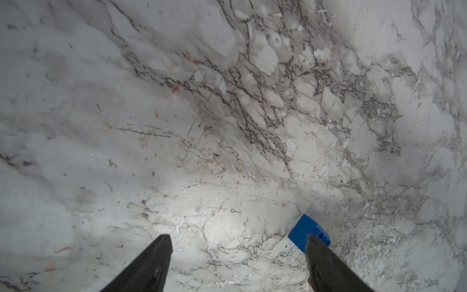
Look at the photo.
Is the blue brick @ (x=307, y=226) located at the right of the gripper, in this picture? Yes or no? Yes.
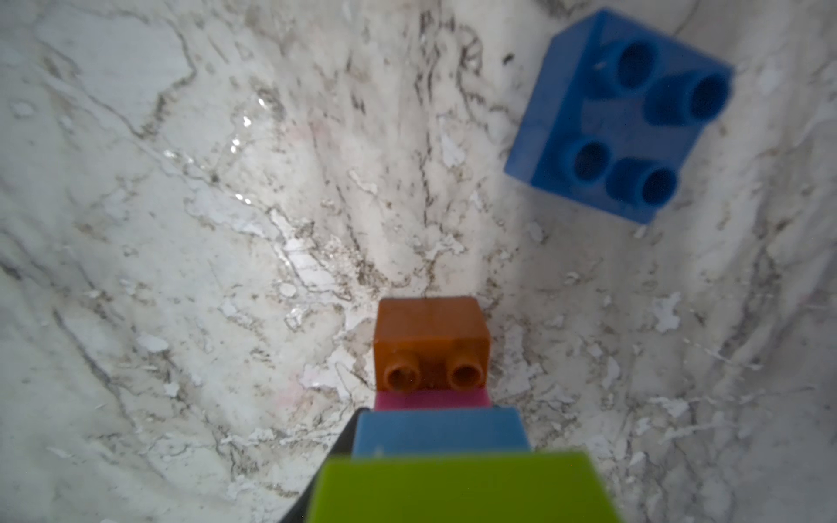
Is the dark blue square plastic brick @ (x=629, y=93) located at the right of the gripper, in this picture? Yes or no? Yes.
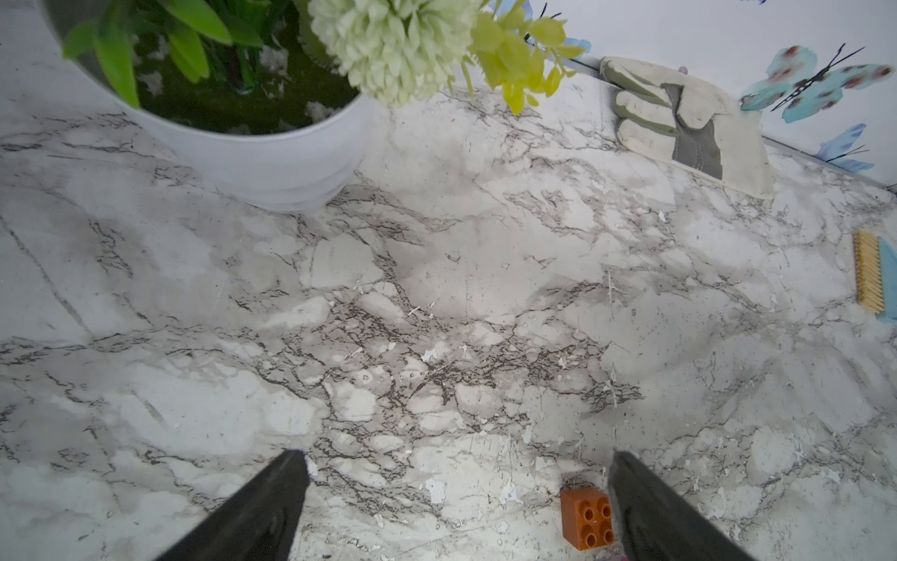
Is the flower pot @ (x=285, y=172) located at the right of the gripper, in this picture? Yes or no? No.
